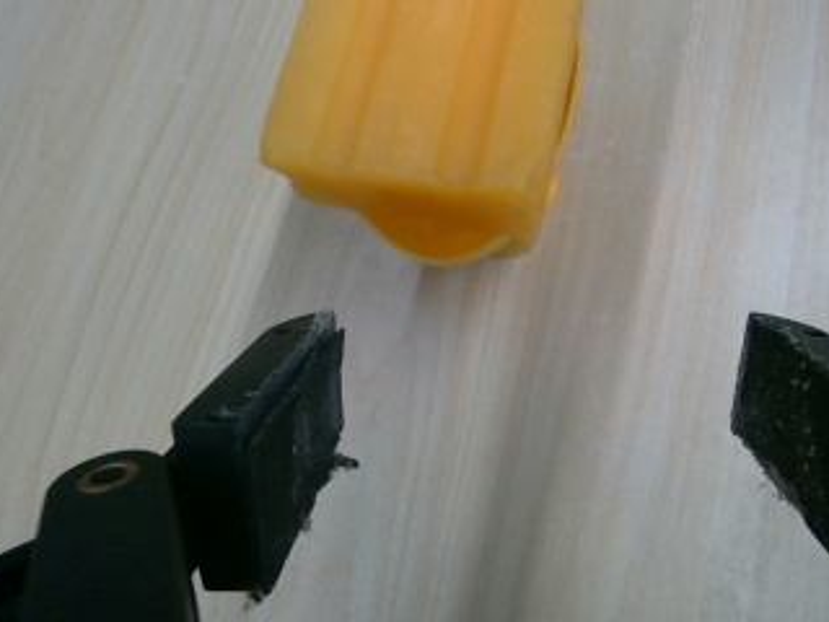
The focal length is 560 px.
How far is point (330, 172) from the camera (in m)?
0.14
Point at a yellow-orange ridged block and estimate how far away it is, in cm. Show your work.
Position in the image: (423, 99)
Edges: (265, 132), (566, 132)
Apparent size = 566 - 265 = 301 px
Actual size: about 7.3 cm
Distance from the camera = focal length * actual size / apparent size = 560 * 7.3 / 301 = 13.6 cm
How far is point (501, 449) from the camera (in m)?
0.20
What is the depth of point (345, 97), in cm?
13.7
